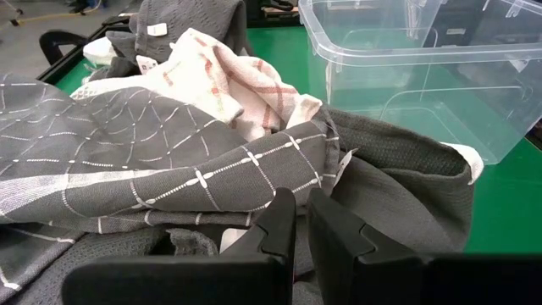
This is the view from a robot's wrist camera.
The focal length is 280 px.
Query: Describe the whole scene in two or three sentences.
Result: A heap of crumpled cloths lies on a green surface, including a grey one with white checked lines, plain textured dark grey ones and a whitish one with reddish stripes. A clear plastic container stands at the upper right. Black gripper fingers reach in from the bottom of the view.
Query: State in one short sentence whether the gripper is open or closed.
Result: The gripper looks closed or nearly closed, with its two fingers close together.
Query: Depth estimate for the point at (25, 201), please. A rough figure will do. Spell it out.
Result: fifteen centimetres
Query: Please tell me the depth of the dark grey checked towel at (152, 152) as seen from the camera. A rough figure will do. Spell it out.
Result: twenty-three centimetres
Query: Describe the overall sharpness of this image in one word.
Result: Soft
Query: What's the camera's distance to the point at (84, 60)? A rough figure will do. Spell it out.
Result: fifty-six centimetres
Query: Depth order question: does the point at (451, 98) come after the point at (334, 15) going away from the camera? Write 1 for yes and 0 for no.
Result: 0
